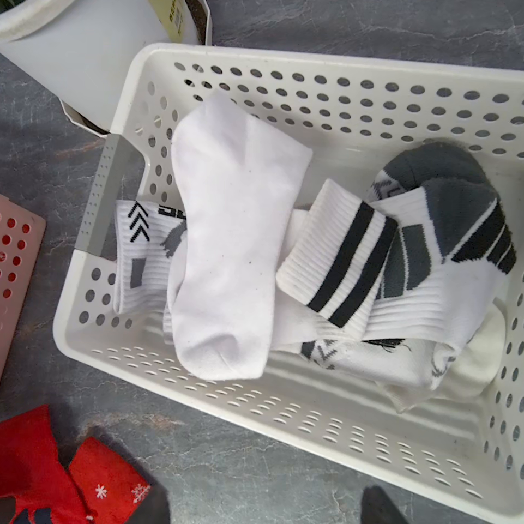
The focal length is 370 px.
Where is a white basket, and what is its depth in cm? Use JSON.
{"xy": [483, 455], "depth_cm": 22.2}
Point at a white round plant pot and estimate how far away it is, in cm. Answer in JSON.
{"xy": [76, 32], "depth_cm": 22.9}
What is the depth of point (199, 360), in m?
0.227
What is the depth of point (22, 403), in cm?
34.4
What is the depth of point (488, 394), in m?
0.236
